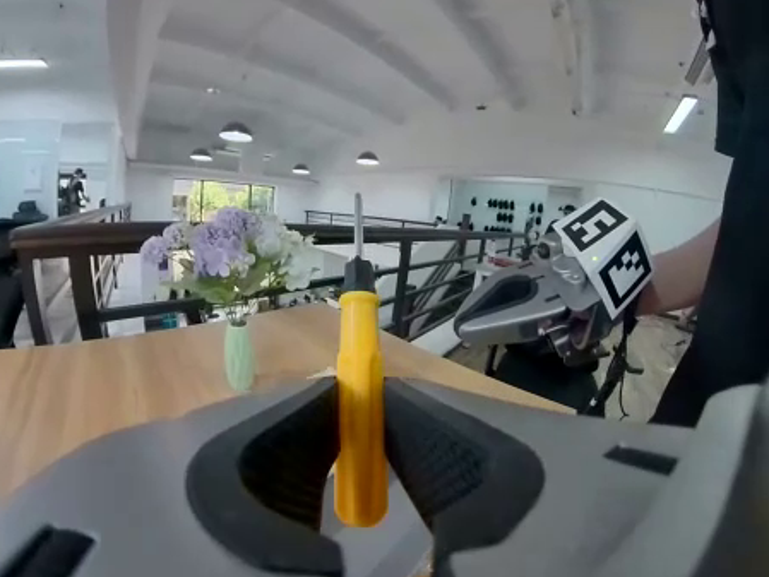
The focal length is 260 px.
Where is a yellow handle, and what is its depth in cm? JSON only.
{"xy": [362, 396], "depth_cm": 10.7}
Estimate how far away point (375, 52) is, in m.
3.31
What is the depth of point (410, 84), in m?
4.21
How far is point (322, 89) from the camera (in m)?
4.29
